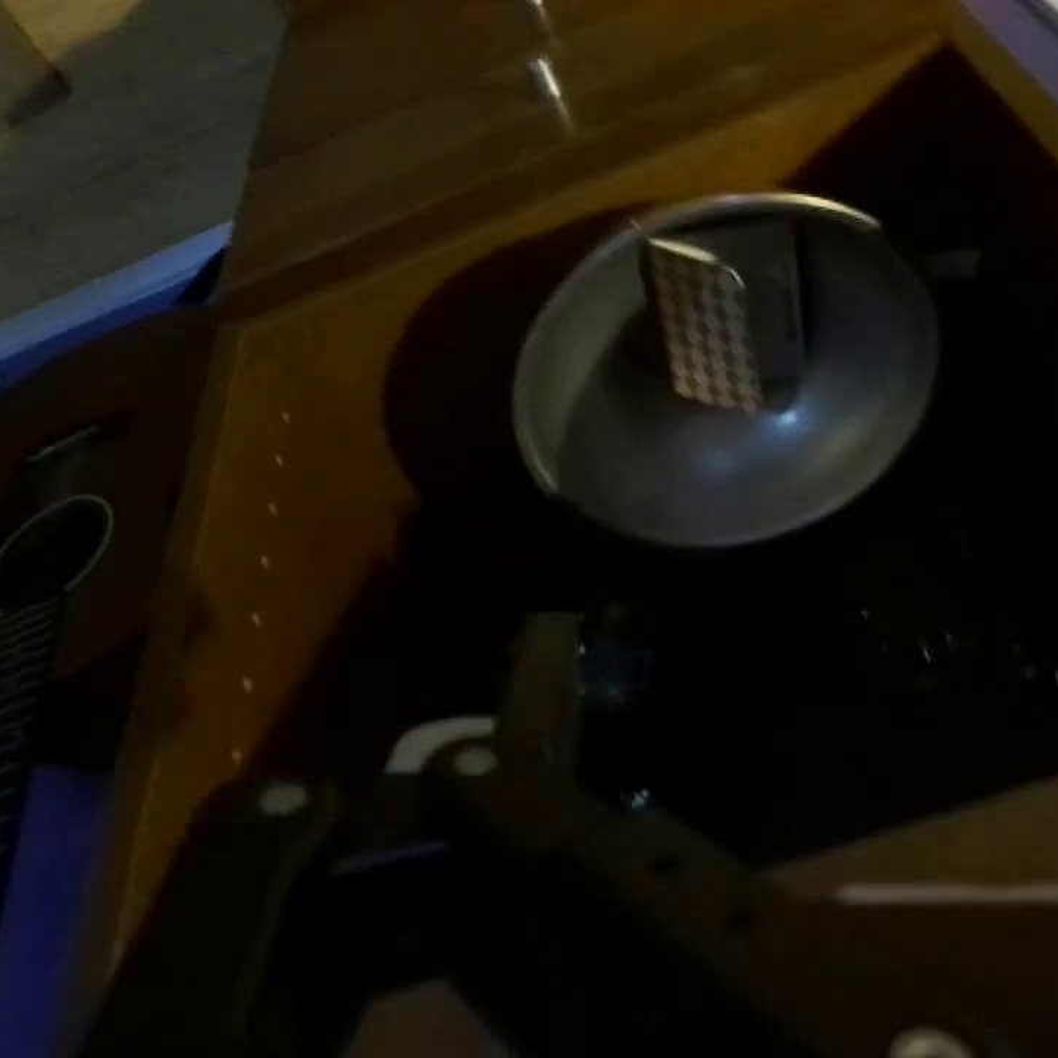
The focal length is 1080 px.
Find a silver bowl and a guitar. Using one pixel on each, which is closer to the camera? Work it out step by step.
Silver bowl: at (697, 475), depth ~ 53.9 cm
Guitar: at (50, 482), depth ~ 93.4 cm
Compare the depths: 53.9 < 93.4
Answer: silver bowl
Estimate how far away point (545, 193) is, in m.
0.487
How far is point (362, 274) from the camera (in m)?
0.498
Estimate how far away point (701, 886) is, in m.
0.089
